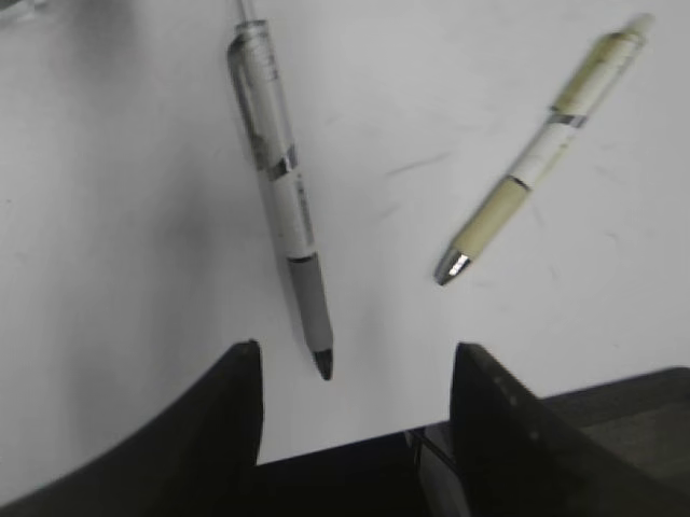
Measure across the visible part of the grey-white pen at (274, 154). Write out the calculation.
Physical size: about 14.1 cm
Edges: (241, 20), (329, 378)
Apparent size = sqrt((329 - 241)^2 + (378 - 20)^2) = 369 px
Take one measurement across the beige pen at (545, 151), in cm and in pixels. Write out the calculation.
Physical size: about 1.5 cm
Edges: (530, 140), (557, 160)
Apparent size = sqrt((557 - 530)^2 + (160 - 140)^2) = 34 px
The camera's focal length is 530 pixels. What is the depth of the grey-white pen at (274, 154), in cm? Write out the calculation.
Depth = focal length * physical size / apparent size = 530 * 14.1 / 369 = 20.3 cm
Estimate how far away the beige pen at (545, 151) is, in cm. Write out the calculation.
Depth = focal length * physical size / apparent size = 530 * 1.5 / 34 = 23.4 cm
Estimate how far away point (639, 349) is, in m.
0.29
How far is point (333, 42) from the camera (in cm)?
19.4
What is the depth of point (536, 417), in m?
0.09
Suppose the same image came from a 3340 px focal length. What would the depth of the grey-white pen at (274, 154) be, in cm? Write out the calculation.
Depth = focal length * physical size / apparent size = 3340 * 14.1 / 369 = 127.6 cm
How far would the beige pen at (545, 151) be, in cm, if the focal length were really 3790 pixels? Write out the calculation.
Depth = focal length * physical size / apparent size = 3790 * 1.5 / 34 = 167.2 cm
